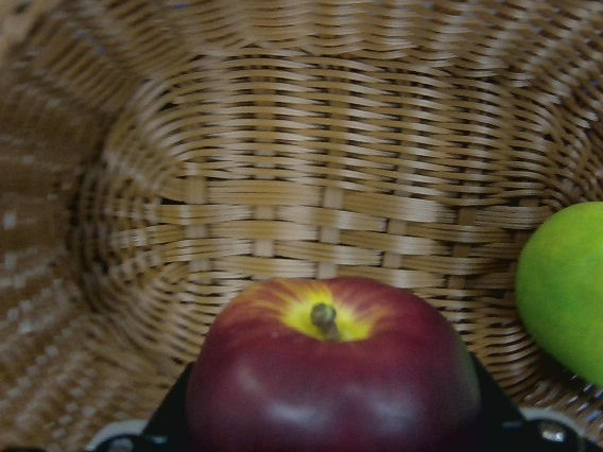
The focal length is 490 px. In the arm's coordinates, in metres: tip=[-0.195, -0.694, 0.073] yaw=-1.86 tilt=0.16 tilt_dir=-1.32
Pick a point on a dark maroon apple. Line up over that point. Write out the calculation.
Dark maroon apple: at (332, 378)
Going straight down, the gripper lands at: (296, 315)
Error right in the image ≈ -0.008 m (as if seen from straight overhead; perspective puts the point's pixel right of the landing spot)
Error up in the image ≈ 0.019 m (as if seen from straight overhead; perspective puts the point's pixel below the landing spot)
Image right, in the arm's axes = (cos(yaw), sin(yaw)) = (cos(-1.86), sin(-1.86)) = (-0.285, -0.958)
Image up, in the arm's axes = (-sin(yaw), cos(yaw)) = (0.958, -0.285)
Move = error right × image right + error up × image up = -0.008 × (-0.285, -0.958) + 0.019 × (0.958, -0.285) = (0.020, 0.002) m
Goal = tip + move = (-0.195, -0.694) + (0.020, 0.002) = (-0.175, -0.692) m
Distance to move = √(0.020² + 0.002²) = 0.02010 m
Lined up before moving (within 0.02 m)? 0.02010 ≥ 0.02, so no
